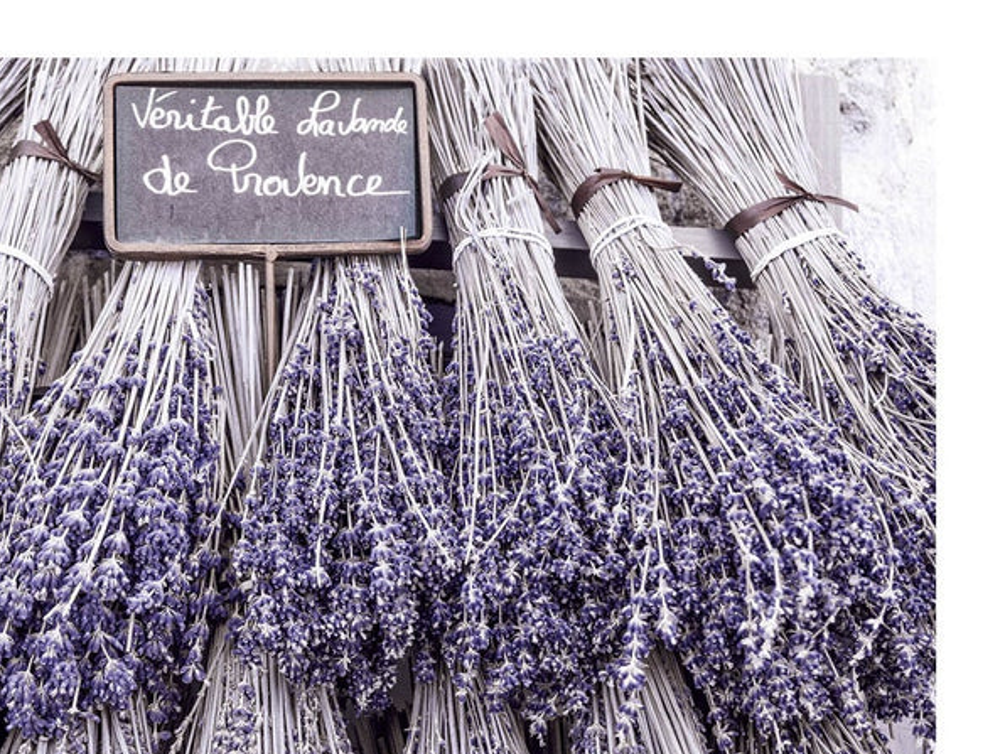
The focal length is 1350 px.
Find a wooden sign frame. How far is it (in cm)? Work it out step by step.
Position in the image: (265, 247)
Edge pixels: (103, 172), (430, 169)
Apparent size = sqrt((430 - 103)^2 + (172 - 169)^2) = 327 px
True size ≈ 20.9 cm
Depth = focal length * true size / apparent size = 1350 * 20.9 / 327 = 86.3 cm
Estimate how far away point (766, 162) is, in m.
0.92
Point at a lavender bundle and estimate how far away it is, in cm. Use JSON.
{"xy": [736, 476], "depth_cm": 76.5}
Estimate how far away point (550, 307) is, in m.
0.85
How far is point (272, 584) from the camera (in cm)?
75.9
